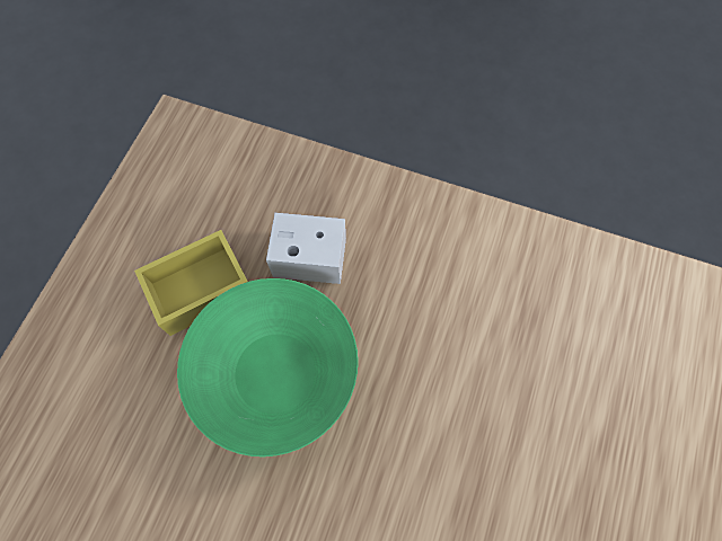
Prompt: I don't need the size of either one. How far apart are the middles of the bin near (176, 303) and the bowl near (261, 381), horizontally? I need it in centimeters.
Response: 14.0

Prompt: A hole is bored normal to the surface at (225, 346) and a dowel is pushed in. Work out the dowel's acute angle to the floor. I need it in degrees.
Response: 48

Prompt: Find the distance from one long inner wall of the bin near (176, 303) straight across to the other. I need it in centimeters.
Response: 6.2

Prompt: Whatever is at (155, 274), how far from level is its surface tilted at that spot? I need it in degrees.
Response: 89

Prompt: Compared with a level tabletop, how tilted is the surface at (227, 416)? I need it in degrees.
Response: 44

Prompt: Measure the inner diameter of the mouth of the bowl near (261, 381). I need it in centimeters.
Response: 18.6

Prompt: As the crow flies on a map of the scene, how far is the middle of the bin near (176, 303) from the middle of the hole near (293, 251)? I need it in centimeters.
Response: 11.9

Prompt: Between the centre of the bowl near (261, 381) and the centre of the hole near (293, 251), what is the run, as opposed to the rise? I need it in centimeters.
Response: 12.9

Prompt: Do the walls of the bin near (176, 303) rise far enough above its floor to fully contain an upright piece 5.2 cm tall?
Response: no

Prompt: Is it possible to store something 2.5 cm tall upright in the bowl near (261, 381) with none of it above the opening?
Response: yes

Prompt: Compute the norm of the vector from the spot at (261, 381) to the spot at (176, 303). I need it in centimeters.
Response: 13.9

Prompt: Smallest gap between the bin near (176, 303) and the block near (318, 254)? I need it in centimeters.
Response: 2.9

